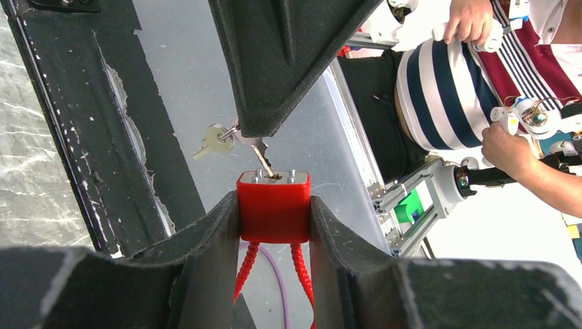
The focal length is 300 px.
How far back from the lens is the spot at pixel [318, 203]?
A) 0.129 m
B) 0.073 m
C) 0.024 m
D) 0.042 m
A
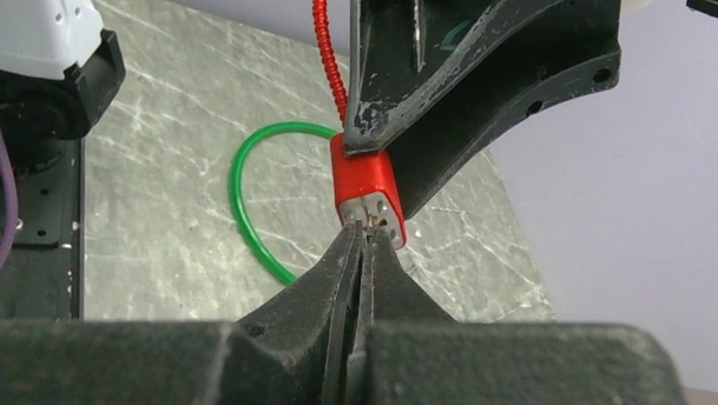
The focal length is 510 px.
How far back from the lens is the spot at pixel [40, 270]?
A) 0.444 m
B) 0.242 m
A
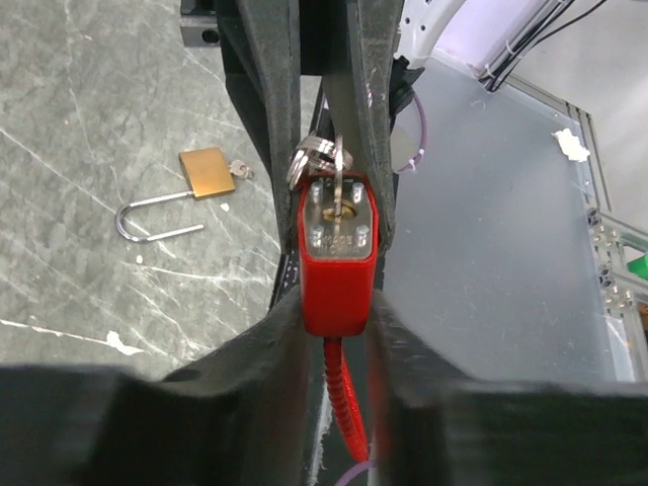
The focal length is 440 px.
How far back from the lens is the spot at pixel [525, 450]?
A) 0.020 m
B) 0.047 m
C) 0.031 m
C
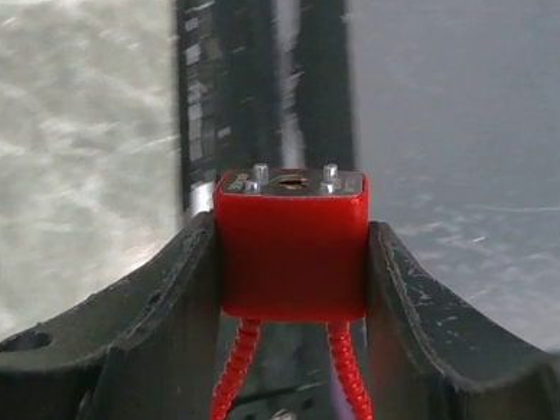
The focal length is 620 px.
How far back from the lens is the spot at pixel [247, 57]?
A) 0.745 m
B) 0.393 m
B
